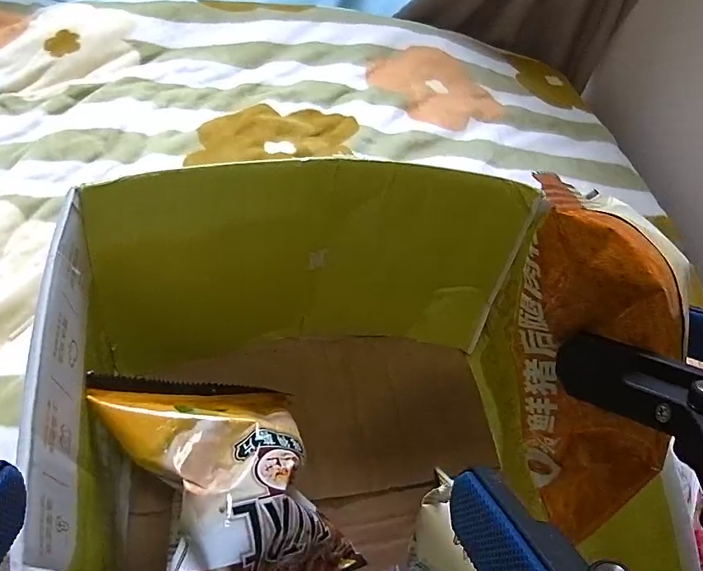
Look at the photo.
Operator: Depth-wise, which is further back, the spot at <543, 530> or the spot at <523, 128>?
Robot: spot at <523, 128>
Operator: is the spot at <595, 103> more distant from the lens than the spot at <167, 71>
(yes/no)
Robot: Yes
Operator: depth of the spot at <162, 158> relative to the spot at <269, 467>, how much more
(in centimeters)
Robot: 46.0
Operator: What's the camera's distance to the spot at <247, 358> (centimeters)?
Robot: 29.3
